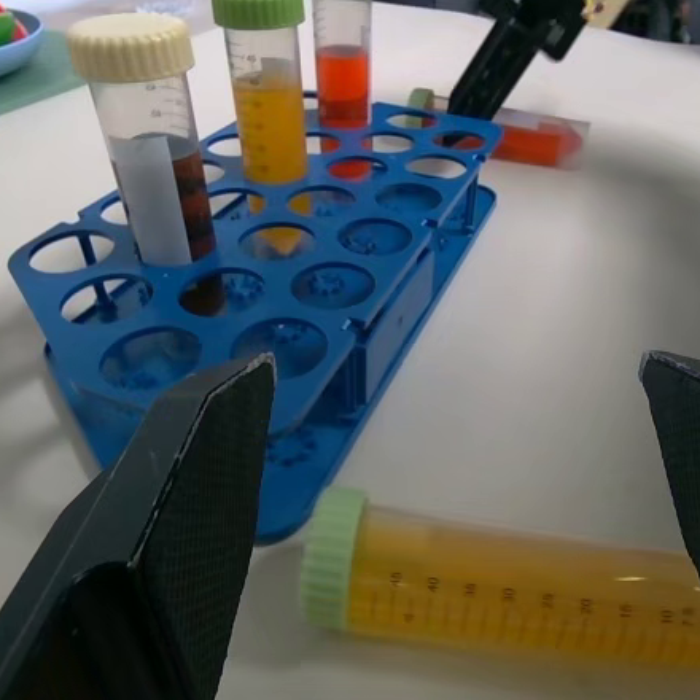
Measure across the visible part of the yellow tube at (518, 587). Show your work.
Physical size ≈ 2.9 cm
Endpoints: (504, 655), (529, 536)
Size in pixels = √((529 - 504)² + (655 - 536)²) = 122 px
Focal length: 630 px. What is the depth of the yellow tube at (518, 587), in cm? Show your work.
Distance = focal length × physical size / size in pixels = 630 × 2.9 / 122 = 15.0 cm
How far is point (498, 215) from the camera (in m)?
0.339
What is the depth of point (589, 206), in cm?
34.9
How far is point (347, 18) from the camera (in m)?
0.290
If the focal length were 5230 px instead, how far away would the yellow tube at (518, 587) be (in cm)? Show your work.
Distance = focal length × physical size / size in pixels = 5230 × 2.9 / 122 = 124.3 cm
